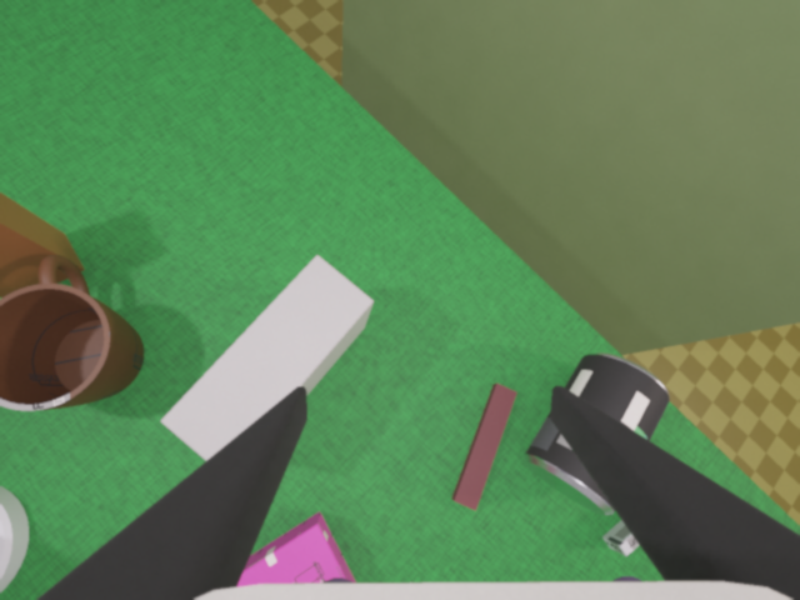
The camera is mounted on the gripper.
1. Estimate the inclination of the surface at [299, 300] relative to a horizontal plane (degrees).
0°
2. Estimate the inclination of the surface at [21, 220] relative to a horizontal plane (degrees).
90°
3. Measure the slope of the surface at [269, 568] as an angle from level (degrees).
0°
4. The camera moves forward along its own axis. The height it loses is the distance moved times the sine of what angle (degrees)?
74°
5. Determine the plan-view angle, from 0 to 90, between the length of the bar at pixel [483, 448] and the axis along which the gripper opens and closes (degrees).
66°
